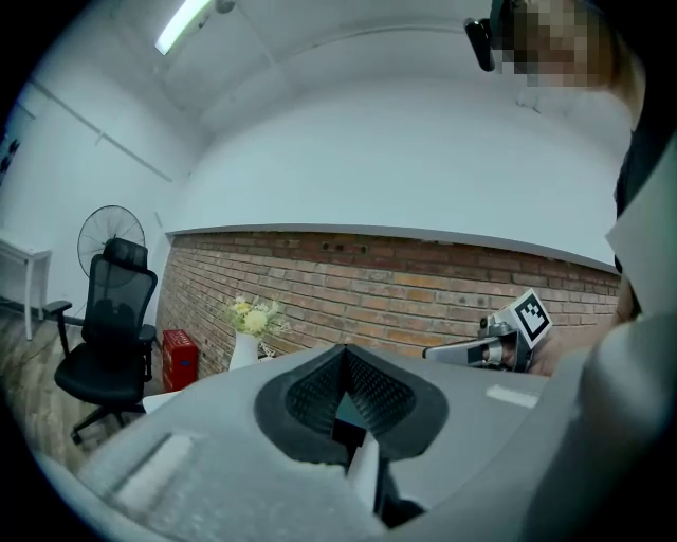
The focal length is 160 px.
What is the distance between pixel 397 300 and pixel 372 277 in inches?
5.58

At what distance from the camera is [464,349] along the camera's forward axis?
159 millimetres

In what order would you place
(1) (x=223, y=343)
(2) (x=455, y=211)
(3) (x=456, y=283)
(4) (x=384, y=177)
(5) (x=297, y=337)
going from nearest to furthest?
(2) (x=455, y=211)
(3) (x=456, y=283)
(4) (x=384, y=177)
(5) (x=297, y=337)
(1) (x=223, y=343)

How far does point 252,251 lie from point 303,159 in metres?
0.662

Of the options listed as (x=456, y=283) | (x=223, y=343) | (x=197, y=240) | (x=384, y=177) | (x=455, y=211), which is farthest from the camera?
(x=197, y=240)

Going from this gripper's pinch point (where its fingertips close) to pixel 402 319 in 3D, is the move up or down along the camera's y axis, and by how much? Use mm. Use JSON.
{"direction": "down", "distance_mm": 156}

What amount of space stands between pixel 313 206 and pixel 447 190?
0.590m

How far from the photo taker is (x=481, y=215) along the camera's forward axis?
0.481 metres

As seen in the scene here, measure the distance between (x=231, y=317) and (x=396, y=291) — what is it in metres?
0.597

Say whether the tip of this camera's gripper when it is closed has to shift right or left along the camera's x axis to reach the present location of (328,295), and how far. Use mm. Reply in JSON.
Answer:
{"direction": "left", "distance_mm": 61}

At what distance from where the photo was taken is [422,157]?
61.5cm

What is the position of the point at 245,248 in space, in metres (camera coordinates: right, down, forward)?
(-0.641, -0.135, 0.994)

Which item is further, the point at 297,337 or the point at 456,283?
the point at 297,337

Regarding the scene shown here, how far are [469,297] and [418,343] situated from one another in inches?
11.11

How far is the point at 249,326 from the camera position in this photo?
0.375 metres

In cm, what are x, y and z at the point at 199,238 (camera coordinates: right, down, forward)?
(-140.8, -29.3, 128.5)

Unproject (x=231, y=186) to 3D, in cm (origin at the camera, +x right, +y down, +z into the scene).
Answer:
(-86.1, -64.4, 104.3)

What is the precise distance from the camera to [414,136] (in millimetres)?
662

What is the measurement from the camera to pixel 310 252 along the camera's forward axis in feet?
2.699

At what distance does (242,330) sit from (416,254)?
2.285ft

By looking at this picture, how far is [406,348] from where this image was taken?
0.575 m

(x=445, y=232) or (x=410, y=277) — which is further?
(x=410, y=277)

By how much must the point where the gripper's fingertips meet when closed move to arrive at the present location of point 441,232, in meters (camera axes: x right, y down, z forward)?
(0.372, -0.186, 0.421)

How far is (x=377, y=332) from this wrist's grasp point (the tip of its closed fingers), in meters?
0.580

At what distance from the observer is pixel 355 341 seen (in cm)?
64.3

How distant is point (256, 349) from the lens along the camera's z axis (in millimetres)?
403

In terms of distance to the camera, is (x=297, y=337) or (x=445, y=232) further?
(x=297, y=337)
